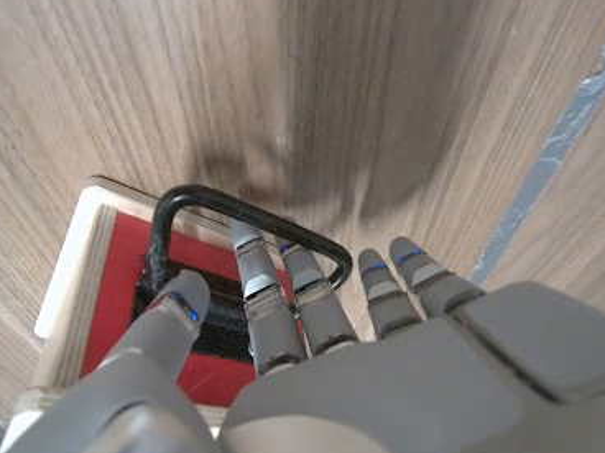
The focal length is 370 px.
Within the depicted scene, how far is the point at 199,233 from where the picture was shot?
7.96 inches

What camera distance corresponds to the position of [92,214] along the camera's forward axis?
179mm

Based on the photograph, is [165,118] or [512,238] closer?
[165,118]

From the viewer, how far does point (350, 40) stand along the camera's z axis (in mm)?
161

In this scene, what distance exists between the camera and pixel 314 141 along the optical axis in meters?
0.192

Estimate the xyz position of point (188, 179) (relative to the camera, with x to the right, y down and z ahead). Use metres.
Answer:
(-0.061, -0.022, 0.195)

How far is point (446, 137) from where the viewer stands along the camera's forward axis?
0.203m

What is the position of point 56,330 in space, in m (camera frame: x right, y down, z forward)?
(-0.095, 0.037, 0.136)

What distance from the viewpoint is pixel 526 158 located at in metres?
0.223

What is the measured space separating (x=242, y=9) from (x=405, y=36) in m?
0.069

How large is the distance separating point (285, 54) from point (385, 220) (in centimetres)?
11.8

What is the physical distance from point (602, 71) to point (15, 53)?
0.264 meters

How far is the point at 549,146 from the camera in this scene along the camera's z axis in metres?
0.220

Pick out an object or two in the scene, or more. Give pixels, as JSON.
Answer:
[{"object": "drawer handle", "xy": [217, 199]}]

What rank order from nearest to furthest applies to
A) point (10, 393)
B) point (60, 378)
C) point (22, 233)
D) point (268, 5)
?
1. point (60, 378)
2. point (268, 5)
3. point (22, 233)
4. point (10, 393)

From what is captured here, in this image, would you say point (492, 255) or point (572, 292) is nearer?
point (492, 255)

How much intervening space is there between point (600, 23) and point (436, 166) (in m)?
0.087

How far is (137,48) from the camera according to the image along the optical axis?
15.0 cm
